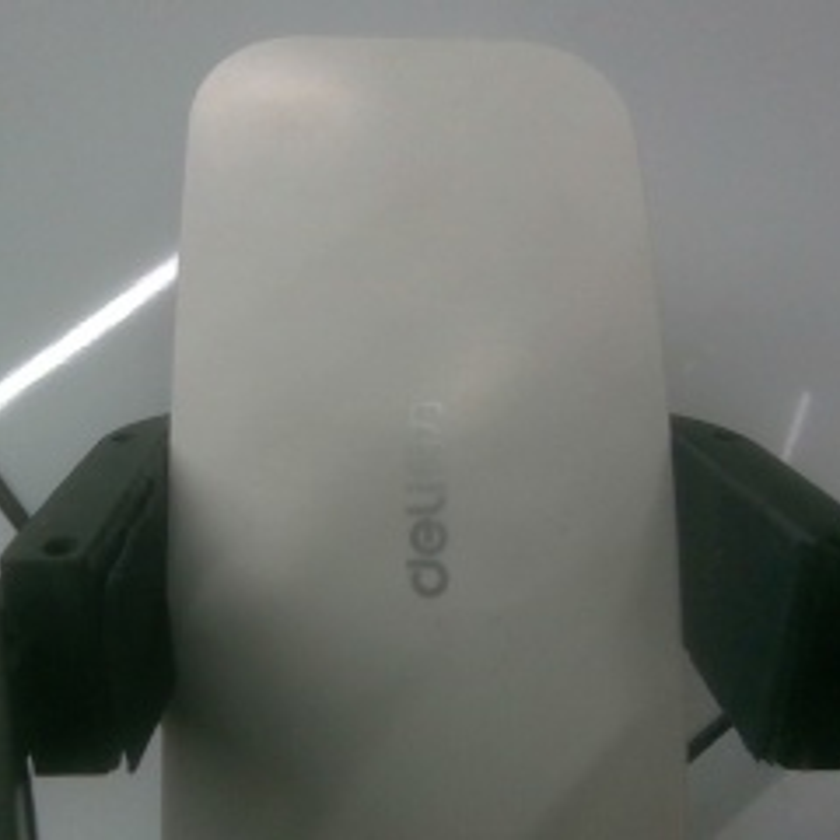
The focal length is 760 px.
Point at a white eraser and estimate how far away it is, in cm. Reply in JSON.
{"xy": [421, 586], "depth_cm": 8.7}
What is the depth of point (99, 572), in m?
0.069
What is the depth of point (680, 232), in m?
0.148
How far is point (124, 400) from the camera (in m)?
0.134
